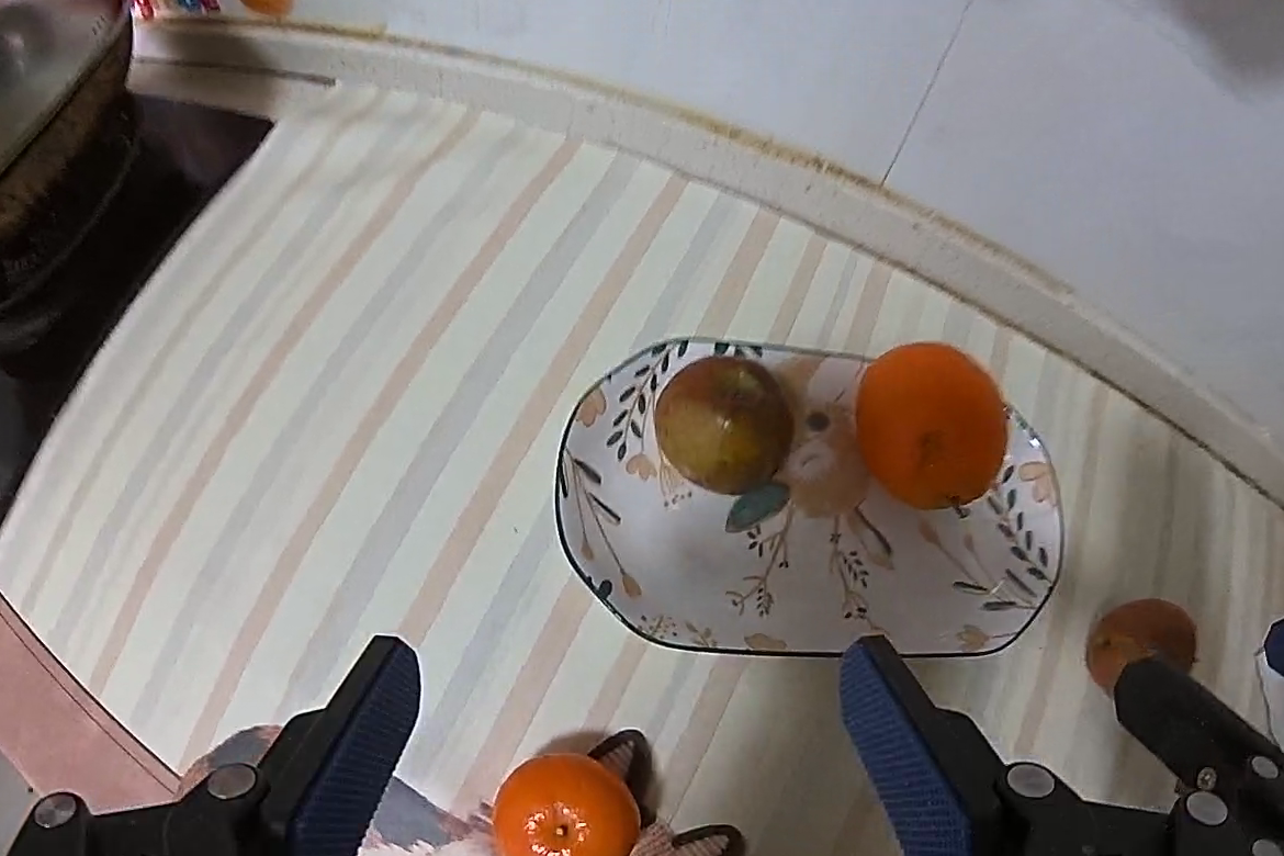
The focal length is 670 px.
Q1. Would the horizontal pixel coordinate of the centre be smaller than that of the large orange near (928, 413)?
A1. Yes

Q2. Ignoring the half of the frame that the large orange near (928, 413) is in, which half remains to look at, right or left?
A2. Left

